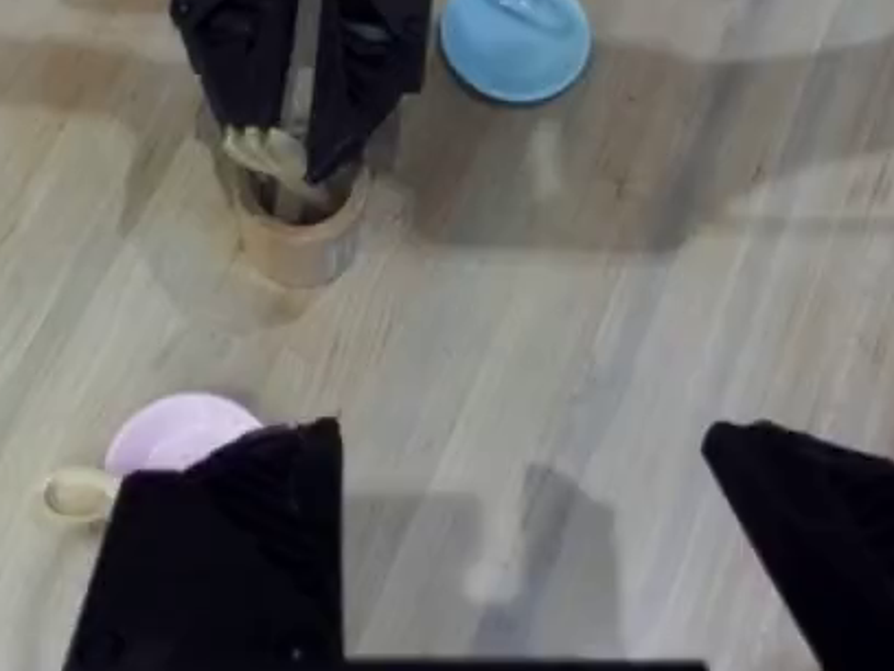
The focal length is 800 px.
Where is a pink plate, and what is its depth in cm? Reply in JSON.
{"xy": [187, 424], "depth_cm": 36.2}
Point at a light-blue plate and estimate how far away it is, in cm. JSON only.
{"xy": [513, 25], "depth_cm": 42.2}
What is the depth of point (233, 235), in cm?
39.2
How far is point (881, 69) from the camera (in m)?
0.438
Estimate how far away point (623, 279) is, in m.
0.400
